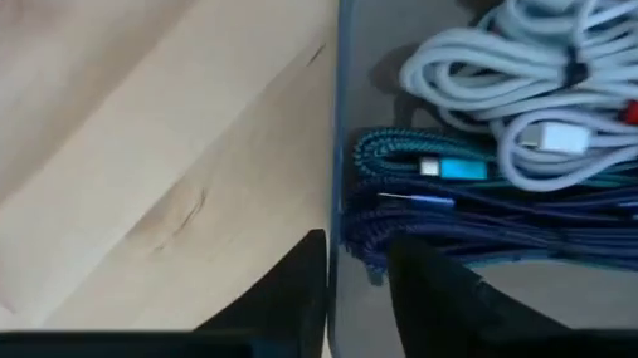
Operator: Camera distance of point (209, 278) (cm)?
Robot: I'd say 18.3 cm.
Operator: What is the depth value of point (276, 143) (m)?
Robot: I'd estimate 0.170 m.
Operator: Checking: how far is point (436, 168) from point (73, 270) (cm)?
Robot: I'd say 15.9 cm.
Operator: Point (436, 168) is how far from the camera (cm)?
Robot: The depth is 15.2 cm.
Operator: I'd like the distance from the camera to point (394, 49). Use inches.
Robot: About 6.2 in.
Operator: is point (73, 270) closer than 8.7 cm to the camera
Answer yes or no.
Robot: No
